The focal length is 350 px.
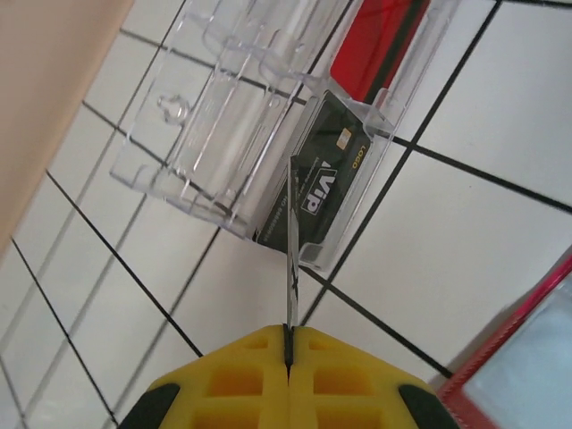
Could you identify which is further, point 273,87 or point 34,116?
point 34,116

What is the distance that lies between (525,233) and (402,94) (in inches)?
4.28

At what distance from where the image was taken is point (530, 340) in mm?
156

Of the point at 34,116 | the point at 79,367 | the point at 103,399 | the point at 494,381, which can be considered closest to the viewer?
the point at 494,381

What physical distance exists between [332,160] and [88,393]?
30.1 centimetres

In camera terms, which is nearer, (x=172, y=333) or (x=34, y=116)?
(x=172, y=333)

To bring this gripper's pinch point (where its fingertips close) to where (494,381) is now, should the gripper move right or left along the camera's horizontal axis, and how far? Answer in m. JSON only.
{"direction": "right", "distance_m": 0.095}

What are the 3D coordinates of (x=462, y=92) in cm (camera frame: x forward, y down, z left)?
(20.5, -7.2, -10.4)

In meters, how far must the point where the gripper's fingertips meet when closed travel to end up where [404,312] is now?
0.122

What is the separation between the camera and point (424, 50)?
0.725 feet

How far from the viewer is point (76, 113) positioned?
43.8cm

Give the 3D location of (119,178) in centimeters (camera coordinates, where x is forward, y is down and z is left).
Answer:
(36.0, -3.9, 16.9)

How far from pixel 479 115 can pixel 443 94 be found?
0.025 metres

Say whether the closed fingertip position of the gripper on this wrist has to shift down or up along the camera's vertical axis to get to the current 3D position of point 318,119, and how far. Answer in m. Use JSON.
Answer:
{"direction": "up", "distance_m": 0.085}

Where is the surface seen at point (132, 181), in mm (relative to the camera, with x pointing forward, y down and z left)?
(347, -34, 149)

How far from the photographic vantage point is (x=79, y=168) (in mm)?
406

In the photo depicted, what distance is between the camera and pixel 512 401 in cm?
15.5

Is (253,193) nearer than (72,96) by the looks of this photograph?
Yes

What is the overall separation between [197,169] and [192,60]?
0.385 ft

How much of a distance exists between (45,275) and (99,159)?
5.72 inches

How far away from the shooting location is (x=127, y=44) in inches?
16.18

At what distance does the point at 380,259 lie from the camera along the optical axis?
0.208m

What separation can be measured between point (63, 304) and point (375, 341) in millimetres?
326

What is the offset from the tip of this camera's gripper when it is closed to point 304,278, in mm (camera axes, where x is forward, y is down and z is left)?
(136, 6, -12)

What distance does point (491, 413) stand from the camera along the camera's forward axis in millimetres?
158

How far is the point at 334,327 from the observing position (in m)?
0.213

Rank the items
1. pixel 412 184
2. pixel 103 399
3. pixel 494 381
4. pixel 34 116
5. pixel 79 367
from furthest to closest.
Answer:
pixel 34 116
pixel 79 367
pixel 103 399
pixel 412 184
pixel 494 381
